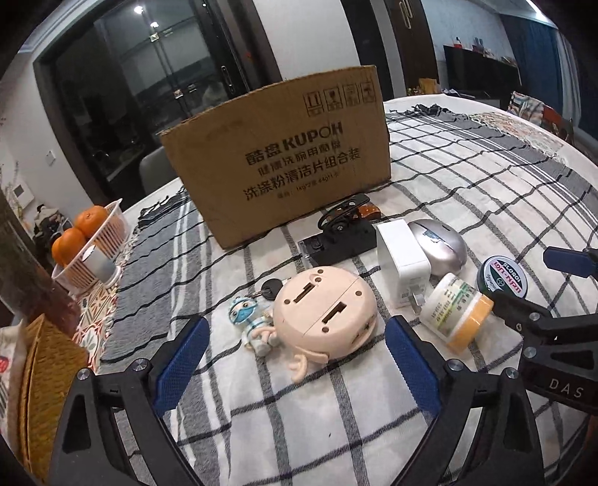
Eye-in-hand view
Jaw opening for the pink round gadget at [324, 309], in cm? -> 6.6 centimetres
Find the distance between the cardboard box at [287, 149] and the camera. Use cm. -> 20.3 centimetres
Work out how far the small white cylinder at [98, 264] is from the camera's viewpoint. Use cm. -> 28.2 centimetres
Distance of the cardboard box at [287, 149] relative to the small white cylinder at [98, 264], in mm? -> 356 millimetres
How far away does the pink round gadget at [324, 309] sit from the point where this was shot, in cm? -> 13.8 centimetres
